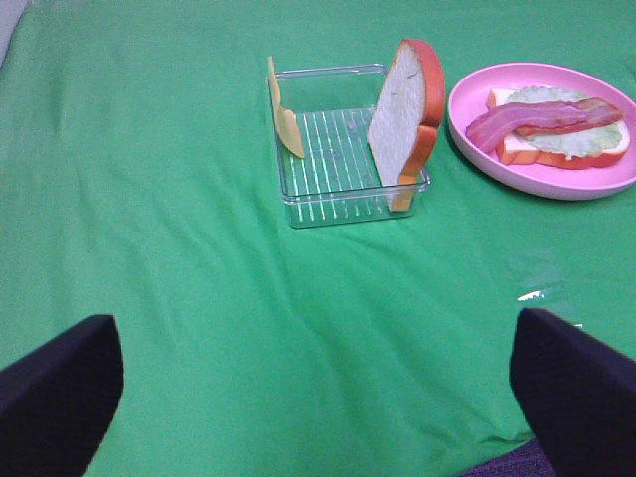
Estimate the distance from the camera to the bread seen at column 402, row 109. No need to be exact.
0.44 m
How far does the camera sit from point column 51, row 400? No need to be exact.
0.09 m
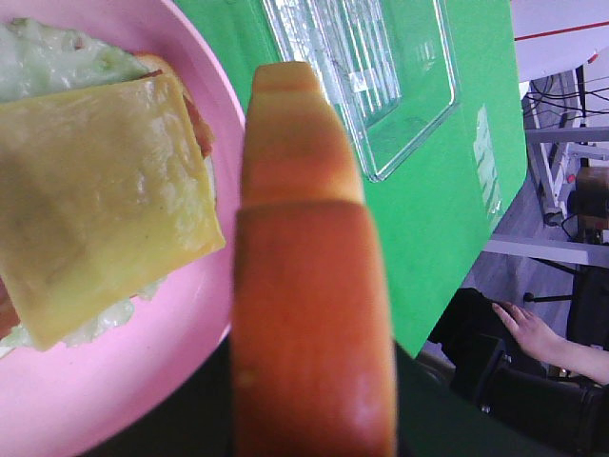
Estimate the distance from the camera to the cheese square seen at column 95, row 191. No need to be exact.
0.18 m
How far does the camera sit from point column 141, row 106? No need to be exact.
0.19 m
